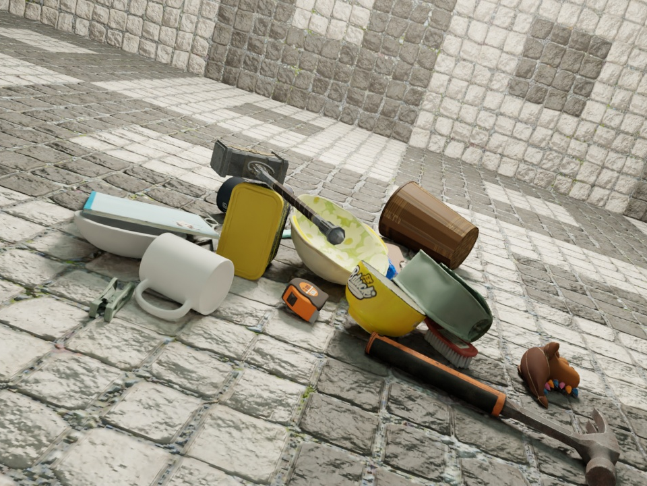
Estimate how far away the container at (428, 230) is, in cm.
126.2
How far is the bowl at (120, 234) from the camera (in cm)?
84.7
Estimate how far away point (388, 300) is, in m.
0.812
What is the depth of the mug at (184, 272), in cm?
76.0
